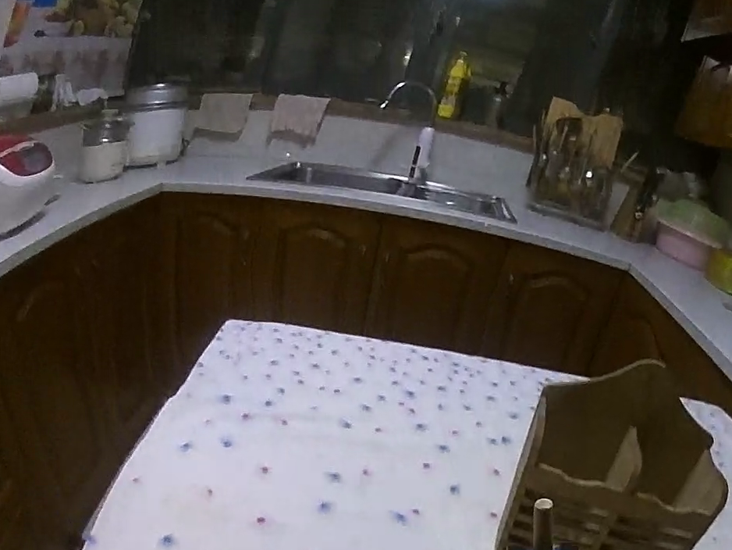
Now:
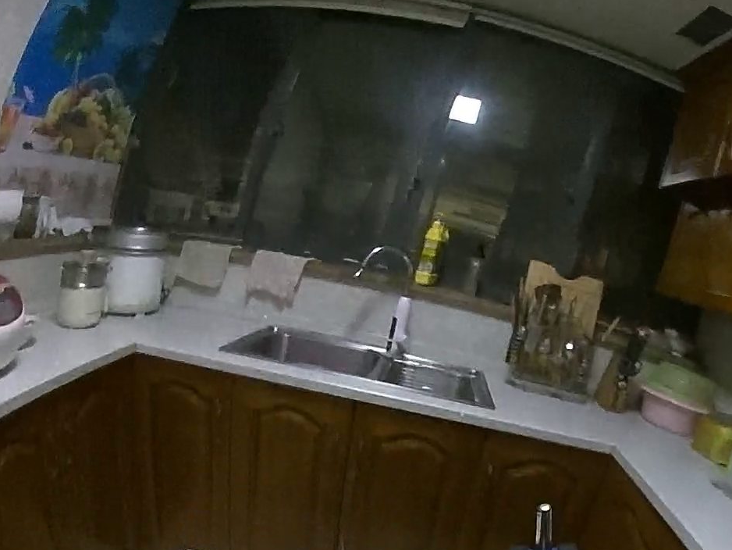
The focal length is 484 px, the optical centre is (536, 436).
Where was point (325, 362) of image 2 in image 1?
[351, 185]
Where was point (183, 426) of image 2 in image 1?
[209, 255]
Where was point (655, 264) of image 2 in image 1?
[674, 111]
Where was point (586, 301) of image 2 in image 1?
[606, 135]
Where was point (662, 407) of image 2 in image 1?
[676, 239]
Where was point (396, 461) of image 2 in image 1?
[420, 271]
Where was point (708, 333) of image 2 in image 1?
[723, 178]
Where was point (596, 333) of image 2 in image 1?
[615, 167]
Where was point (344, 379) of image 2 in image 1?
[371, 195]
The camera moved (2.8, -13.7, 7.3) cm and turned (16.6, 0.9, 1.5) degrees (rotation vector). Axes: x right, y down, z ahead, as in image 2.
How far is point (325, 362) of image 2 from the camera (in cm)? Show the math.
Match in image 1: (351, 185)
Lens distortion: too large to triangulate
Estimated depth ≈ 134.9 cm
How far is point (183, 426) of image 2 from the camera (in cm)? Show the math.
Match in image 1: (209, 255)
Lens distortion: too large to triangulate
Estimated depth ≈ 108.6 cm
